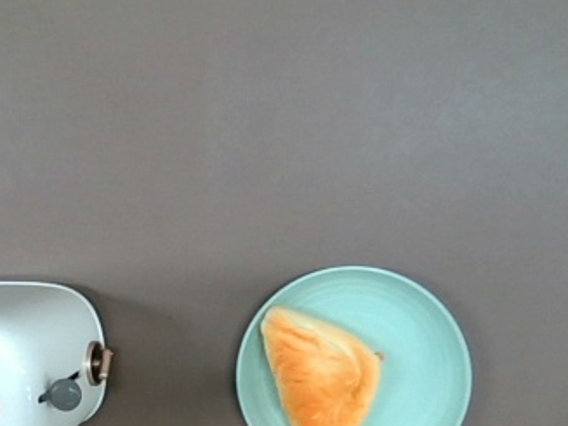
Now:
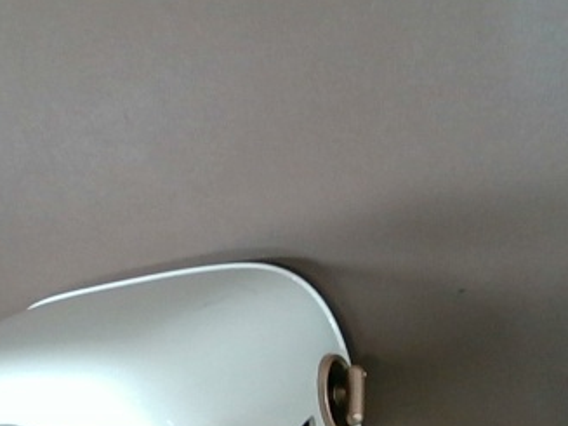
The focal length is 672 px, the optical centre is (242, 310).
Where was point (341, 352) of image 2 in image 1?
[100, 341]
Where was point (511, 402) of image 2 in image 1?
[186, 380]
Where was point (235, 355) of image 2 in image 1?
[48, 329]
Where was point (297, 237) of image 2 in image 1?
[85, 274]
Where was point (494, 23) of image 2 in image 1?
[200, 189]
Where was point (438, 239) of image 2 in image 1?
[160, 288]
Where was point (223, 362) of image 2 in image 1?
[42, 330]
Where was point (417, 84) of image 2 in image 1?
[161, 208]
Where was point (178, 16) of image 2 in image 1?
[36, 137]
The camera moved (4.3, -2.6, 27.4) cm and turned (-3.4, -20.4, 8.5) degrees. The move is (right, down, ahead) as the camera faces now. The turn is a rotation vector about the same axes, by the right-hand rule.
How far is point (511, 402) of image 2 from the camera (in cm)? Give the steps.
Match in image 1: (186, 380)
Lens distortion: small
With the camera's turn undone = (186, 380) rotated by (3.4, 20.4, -8.5) degrees = (437, 331)
Shift in x = 437 - 511 = -74 px
Pixels from centre = 437 - 242 = 195 px
Depth = (focal length · move right - pixels from centre · move ahead) / shift = (672 · 4.3 - 195 · 27.4) / (-74) = (2889.6 - 5343) / (-74) = -2453.4 / (-74) = 33.2 cm
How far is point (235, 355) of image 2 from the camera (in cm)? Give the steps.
Match in image 1: (48, 329)
Lens distortion: small
With the camera's turn undone = (48, 329) rotated by (3.4, 20.4, -8.5) degrees = (294, 299)
Shift in x = 294 - 235 = 59 px
Pixels from centre = 294 - 242 = 52 px
Depth = (focal length · move right - pixels from centre · move ahead) / shift = (672 · 4.3 - 52 · 27.4) / 59 = (2889.6 - 1424.8) / 59 = 1464.8 / 59 = 24.8 cm
